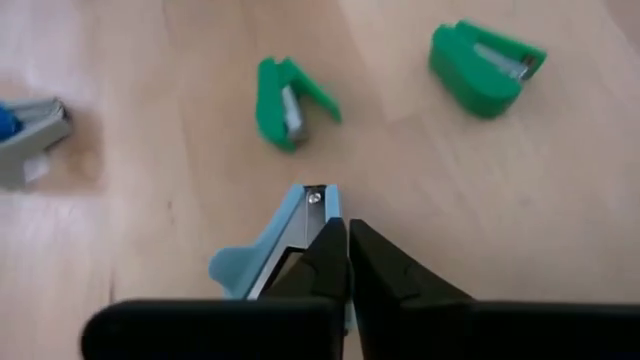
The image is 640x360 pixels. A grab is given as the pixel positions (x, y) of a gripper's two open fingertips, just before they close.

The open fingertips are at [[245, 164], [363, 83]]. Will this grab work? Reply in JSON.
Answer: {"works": true}

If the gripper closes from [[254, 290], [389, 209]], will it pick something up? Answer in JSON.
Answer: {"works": false, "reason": "misses"}

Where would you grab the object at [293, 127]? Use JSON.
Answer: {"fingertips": [[260, 39], [324, 186]]}

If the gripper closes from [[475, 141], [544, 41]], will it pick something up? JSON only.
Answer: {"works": true}

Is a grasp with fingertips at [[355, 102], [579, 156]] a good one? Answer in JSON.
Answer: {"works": false, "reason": "slips"}

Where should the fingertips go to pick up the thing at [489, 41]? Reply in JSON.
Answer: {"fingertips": [[445, 126], [498, 28]]}

